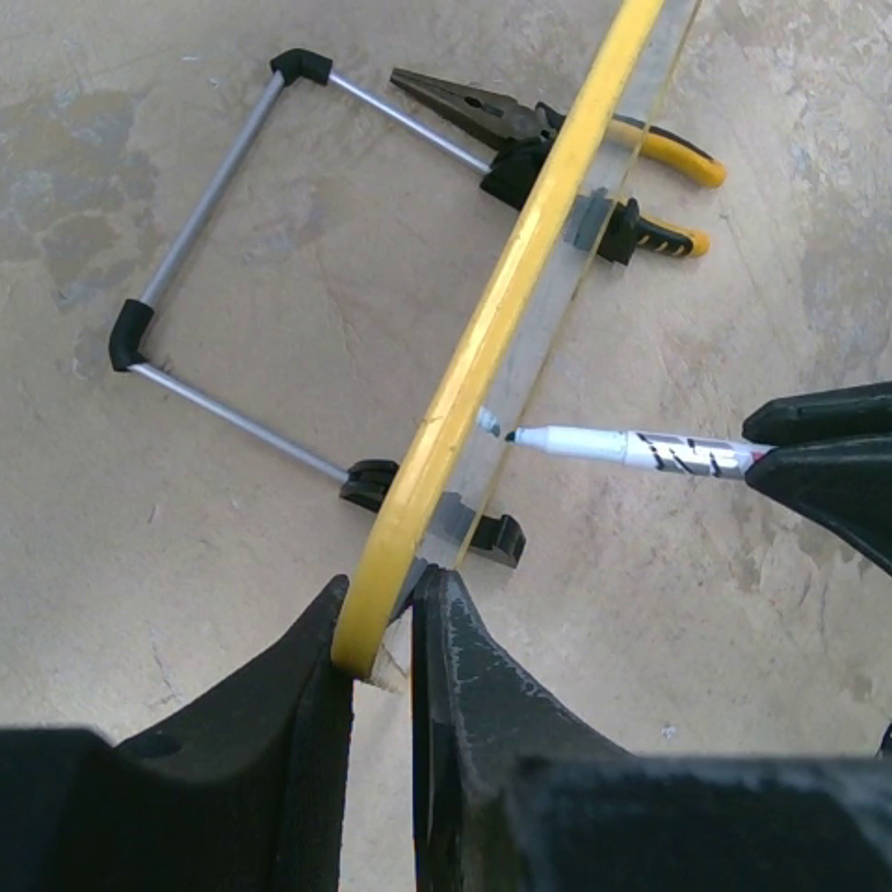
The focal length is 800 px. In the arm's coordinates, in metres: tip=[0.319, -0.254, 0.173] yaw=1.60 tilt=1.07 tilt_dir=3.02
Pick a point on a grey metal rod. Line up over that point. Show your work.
Grey metal rod: at (157, 287)
Going straight down, the gripper lands at: (299, 603)
Offset right in the image: about -0.060 m
Offset up in the image: about 0.117 m
Image right, in the arm's axes = (cos(yaw), sin(yaw)) = (cos(1.60), sin(1.60)) = (-0.029, 1.000)
Image up, in the arm's axes = (-sin(yaw), cos(yaw)) = (-1.000, -0.029)
Move = offset right * image right + offset up * image up = -0.060 * (-0.029, 1.000) + 0.117 * (-1.000, -0.029) = (-0.115, -0.063) m
Goal = tip + move = (0.319, -0.254) + (-0.115, -0.063) = (0.204, -0.317) m
Length of the move = sqrt((-0.115)^2 + (-0.063)^2) = 0.131 m
Lined up already (within 0.02 m)? 0.131 >= 0.02, so no
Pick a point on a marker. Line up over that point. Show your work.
Marker: at (697, 456)
Going straight down, the gripper lands at: (299, 603)
Offset right in the image: about 0.085 m
Offset up in the image: about 0.036 m
Image right, in the arm's axes = (cos(yaw), sin(yaw)) = (cos(1.60), sin(1.60)) = (-0.029, 1.000)
Image up, in the arm's axes = (-sin(yaw), cos(yaw)) = (-1.000, -0.029)
Move = offset right * image right + offset up * image up = 0.085 * (-0.029, 1.000) + 0.036 * (-1.000, -0.029) = (-0.038, 0.084) m
Goal = tip + move = (0.319, -0.254) + (-0.038, 0.084) = (0.281, -0.170) m
Length of the move = sqrt((-0.038)^2 + 0.084^2) = 0.092 m
Lined up already (within 0.02 m)? 0.092 >= 0.02, so no
